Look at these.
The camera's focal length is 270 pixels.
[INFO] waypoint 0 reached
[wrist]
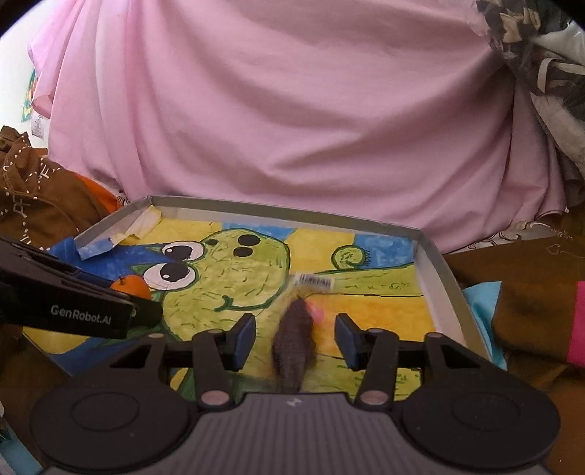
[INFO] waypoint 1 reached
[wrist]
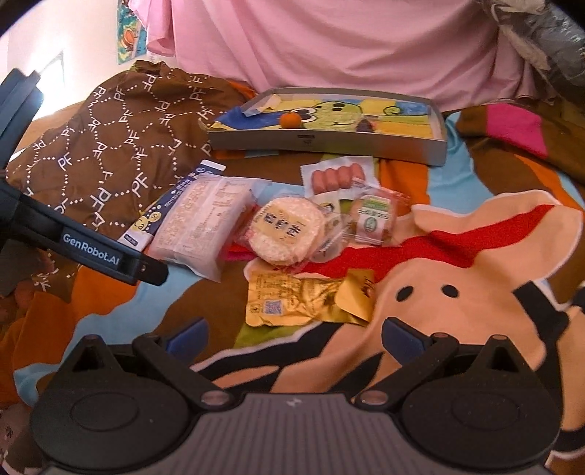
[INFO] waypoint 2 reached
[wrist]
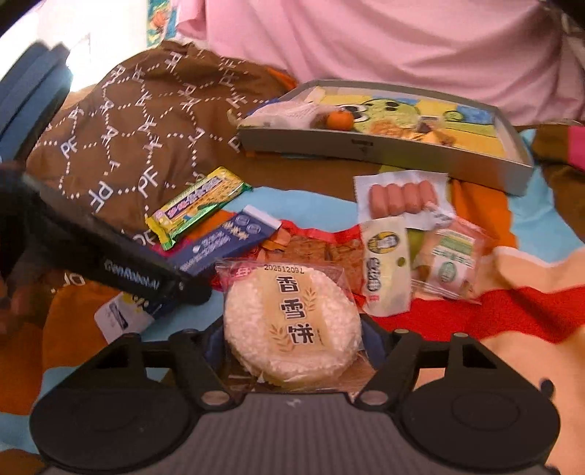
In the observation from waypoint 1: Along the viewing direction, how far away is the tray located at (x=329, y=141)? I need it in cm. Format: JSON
{"answer_cm": 32.6}
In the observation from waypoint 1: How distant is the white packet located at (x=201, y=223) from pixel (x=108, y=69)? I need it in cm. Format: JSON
{"answer_cm": 97.8}
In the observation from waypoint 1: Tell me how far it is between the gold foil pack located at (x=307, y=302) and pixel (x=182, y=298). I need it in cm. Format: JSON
{"answer_cm": 10.7}
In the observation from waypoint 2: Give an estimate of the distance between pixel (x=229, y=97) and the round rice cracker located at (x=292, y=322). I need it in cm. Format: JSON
{"answer_cm": 37.2}
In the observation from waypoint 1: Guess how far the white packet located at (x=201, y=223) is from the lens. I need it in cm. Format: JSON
{"answer_cm": 26.5}
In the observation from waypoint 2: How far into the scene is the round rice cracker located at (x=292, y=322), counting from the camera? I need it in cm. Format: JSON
{"answer_cm": 11.8}
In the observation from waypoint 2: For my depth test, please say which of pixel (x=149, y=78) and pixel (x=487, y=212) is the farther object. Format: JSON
{"answer": "pixel (x=149, y=78)"}
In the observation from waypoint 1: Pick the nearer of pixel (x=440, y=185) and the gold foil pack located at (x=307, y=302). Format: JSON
{"answer": "gold foil pack located at (x=307, y=302)"}
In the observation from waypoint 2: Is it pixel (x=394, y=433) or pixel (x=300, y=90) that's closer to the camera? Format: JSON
{"answer": "pixel (x=394, y=433)"}
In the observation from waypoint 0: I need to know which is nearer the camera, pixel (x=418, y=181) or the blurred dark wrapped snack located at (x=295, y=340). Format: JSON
{"answer": "blurred dark wrapped snack located at (x=295, y=340)"}
